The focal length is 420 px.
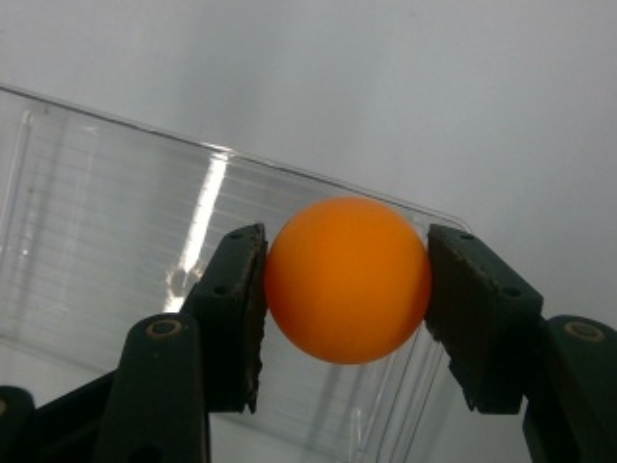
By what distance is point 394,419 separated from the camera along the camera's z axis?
0.242 metres

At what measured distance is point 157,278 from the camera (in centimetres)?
25.3

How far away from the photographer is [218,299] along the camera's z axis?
0.222ft

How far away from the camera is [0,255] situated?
26.8 centimetres

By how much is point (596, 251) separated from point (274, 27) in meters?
0.211

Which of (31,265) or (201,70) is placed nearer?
(201,70)

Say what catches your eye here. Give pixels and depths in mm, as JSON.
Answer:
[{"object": "orange ball", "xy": [348, 280], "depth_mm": 78}]

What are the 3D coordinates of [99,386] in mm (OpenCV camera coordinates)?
(-30, 23, 61)

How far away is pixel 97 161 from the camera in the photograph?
0.827 feet

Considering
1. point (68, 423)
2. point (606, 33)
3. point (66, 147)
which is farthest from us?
point (66, 147)

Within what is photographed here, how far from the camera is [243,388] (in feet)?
0.230

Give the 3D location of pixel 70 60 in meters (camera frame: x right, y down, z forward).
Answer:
(-0.144, -0.103, 0.251)

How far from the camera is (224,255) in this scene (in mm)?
83

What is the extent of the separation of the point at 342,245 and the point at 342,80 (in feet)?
0.568

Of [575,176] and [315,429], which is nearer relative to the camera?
[575,176]

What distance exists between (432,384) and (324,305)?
0.617 ft

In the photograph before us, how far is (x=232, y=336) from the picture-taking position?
69 mm

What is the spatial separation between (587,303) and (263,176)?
0.619ft
